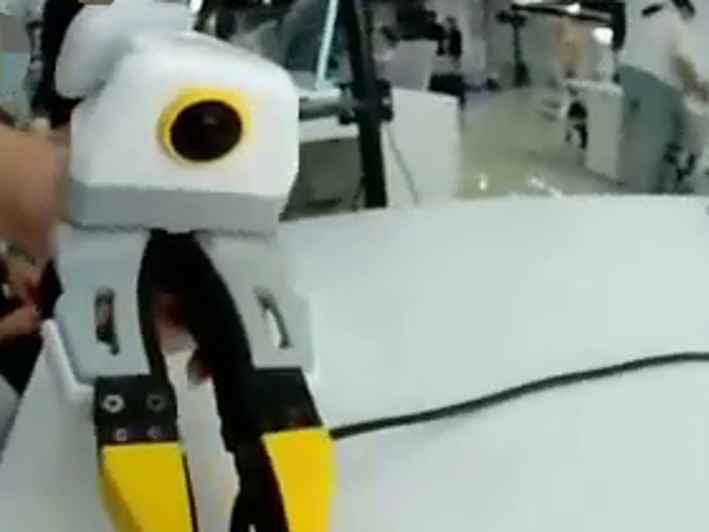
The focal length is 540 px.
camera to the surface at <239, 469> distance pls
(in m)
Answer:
About 0.145 metres from the camera.
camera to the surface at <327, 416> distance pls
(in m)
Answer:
About 0.305 metres from the camera.
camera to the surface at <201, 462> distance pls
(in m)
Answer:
About 0.271 metres from the camera.
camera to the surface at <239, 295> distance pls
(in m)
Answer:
About 0.177 metres from the camera.
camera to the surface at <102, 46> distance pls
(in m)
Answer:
About 0.152 metres from the camera.
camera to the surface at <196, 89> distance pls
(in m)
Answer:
About 0.150 metres from the camera.
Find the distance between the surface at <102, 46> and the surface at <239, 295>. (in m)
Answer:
~0.097 metres
